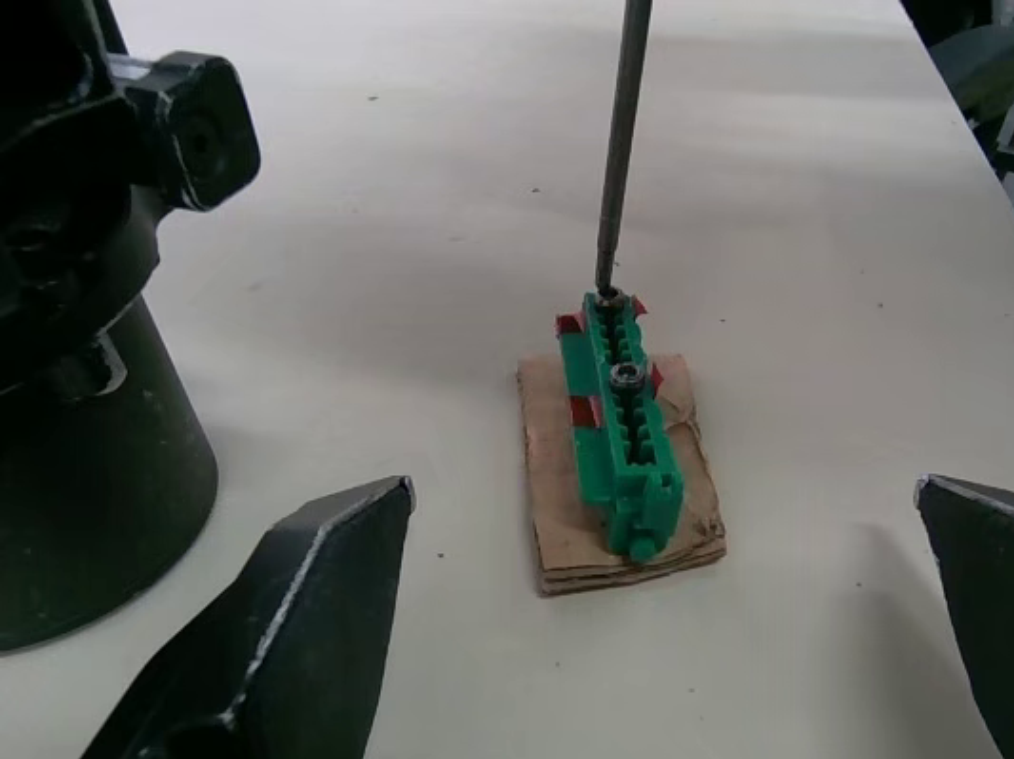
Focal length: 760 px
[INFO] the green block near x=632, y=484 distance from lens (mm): 98
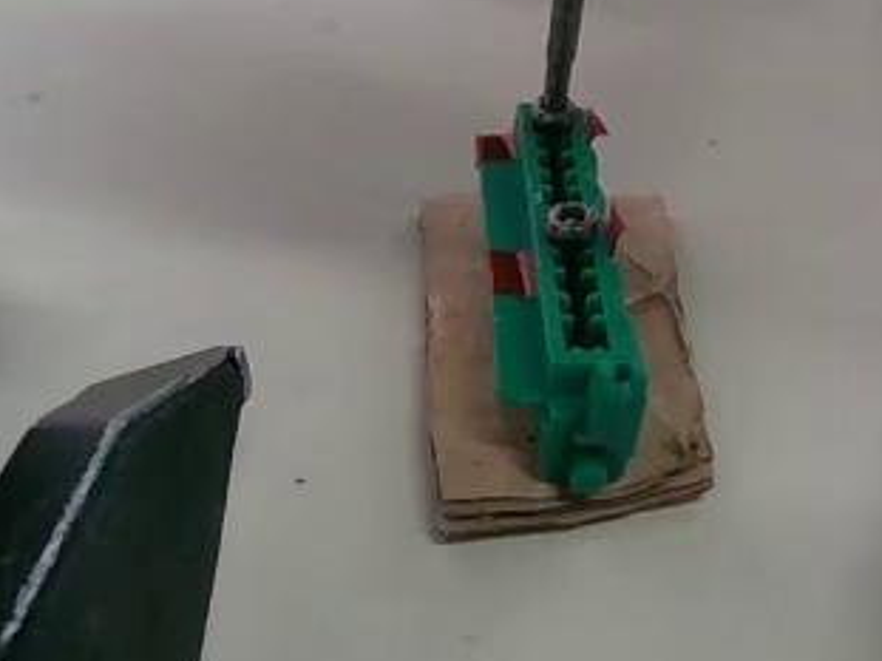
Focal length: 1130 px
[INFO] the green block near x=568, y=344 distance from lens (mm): 103
